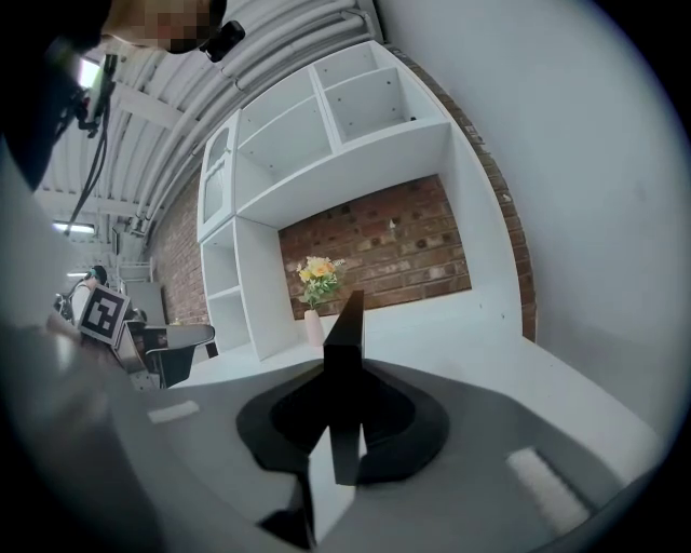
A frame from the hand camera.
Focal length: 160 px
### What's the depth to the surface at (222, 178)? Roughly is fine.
around 489 millimeters

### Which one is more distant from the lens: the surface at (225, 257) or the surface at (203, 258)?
the surface at (225, 257)

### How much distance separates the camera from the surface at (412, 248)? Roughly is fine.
around 588 millimeters

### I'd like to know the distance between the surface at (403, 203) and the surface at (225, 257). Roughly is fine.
around 821 millimeters

